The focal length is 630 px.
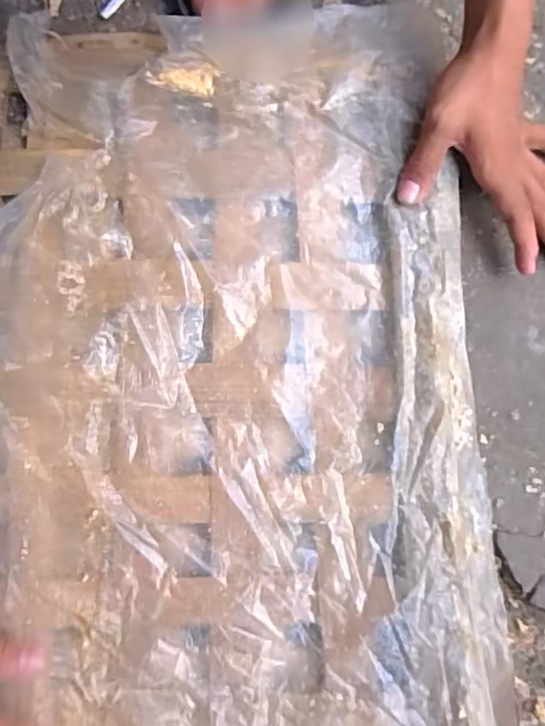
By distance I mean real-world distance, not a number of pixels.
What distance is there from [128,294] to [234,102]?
0.527 feet

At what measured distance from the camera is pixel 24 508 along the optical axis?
0.406 metres

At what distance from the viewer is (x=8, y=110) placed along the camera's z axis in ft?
1.446

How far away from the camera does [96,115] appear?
0.428m

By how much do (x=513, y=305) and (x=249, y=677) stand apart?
31.2cm

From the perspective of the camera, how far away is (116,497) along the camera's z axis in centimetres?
41.2

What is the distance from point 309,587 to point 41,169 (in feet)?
1.084

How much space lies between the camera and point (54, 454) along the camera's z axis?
0.413 metres

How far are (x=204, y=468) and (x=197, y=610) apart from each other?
0.086m

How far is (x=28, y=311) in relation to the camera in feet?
1.353

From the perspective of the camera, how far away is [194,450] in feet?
1.372

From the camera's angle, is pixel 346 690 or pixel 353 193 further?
pixel 353 193

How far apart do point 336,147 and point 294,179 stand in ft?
0.131

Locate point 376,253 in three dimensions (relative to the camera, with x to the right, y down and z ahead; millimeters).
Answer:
(70, -79, 443)

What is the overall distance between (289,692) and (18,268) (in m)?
0.322

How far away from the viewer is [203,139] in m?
0.444

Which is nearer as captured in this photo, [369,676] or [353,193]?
[369,676]

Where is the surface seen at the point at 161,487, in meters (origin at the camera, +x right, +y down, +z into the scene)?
(-0.074, 0.078, 0.414)

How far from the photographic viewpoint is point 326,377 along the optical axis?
1.416 ft

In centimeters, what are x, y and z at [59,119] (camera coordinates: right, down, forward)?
(-15.5, -17.7, 43.6)
